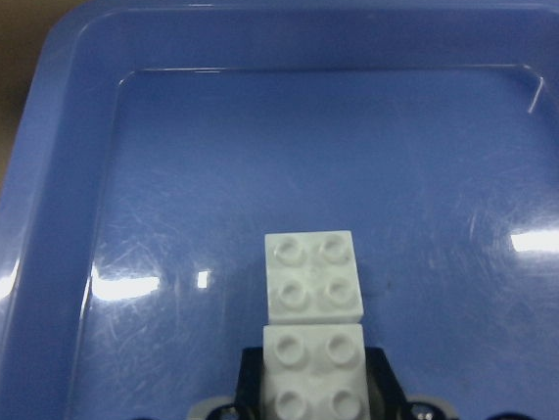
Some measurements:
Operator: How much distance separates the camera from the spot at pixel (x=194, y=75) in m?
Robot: 0.229 meters
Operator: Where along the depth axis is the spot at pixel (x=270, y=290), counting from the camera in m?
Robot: 0.154 meters
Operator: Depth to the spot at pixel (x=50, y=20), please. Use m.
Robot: 0.250 meters
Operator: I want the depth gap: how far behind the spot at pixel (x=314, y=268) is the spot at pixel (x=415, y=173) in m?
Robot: 0.045 meters
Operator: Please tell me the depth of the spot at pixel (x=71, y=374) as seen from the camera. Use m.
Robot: 0.157 meters
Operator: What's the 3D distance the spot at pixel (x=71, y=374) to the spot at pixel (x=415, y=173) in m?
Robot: 0.158 meters
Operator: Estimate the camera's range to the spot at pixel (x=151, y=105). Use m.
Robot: 0.218 meters
